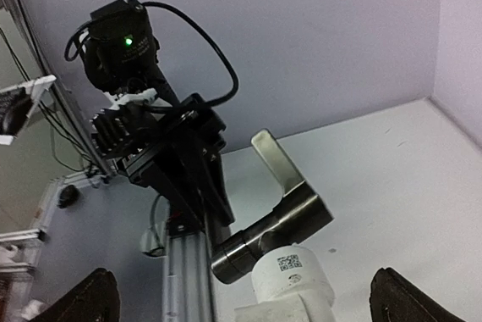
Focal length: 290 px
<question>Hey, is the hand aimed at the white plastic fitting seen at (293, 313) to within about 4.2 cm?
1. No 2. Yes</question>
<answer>2</answer>
